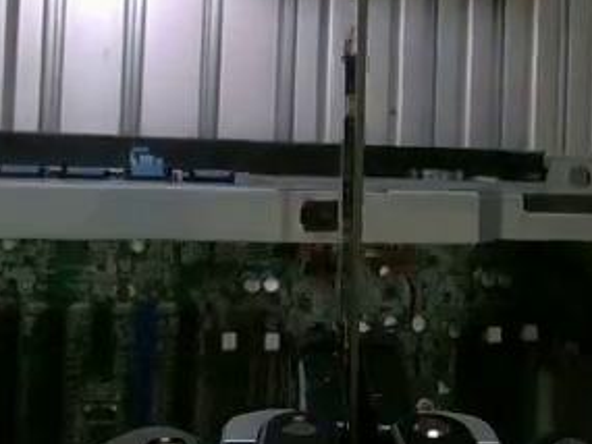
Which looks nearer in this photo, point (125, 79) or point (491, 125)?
point (125, 79)

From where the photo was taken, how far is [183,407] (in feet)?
1.332

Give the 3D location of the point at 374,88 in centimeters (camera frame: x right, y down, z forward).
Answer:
(4.2, -7.2, 43.2)

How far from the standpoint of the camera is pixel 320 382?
0.138 m

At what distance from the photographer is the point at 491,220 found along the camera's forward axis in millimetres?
282

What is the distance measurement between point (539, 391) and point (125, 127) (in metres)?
0.258

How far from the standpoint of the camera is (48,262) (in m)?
0.386

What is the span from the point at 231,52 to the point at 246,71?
0.040 feet

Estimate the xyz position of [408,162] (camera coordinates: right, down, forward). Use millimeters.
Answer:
(57, -31, 418)

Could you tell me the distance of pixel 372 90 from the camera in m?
0.432

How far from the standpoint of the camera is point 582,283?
408 mm

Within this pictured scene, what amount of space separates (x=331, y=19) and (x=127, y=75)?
0.364 ft

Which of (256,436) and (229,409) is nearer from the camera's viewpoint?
(256,436)

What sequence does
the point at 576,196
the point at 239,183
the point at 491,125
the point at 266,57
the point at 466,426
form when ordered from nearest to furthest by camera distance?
the point at 466,426 < the point at 239,183 < the point at 576,196 < the point at 266,57 < the point at 491,125

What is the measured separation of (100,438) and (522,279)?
230 millimetres

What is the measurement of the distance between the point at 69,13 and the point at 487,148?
23.2 cm

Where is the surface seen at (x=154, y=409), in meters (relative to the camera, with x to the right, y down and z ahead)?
(-0.068, 0.089, 0.404)

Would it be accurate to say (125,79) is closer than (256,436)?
No

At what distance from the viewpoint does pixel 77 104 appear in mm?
399

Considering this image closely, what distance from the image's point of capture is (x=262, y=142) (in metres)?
0.406

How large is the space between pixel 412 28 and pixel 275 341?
0.181 meters

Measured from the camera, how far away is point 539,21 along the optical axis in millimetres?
451

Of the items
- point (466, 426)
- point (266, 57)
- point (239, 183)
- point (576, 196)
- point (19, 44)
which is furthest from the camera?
point (266, 57)
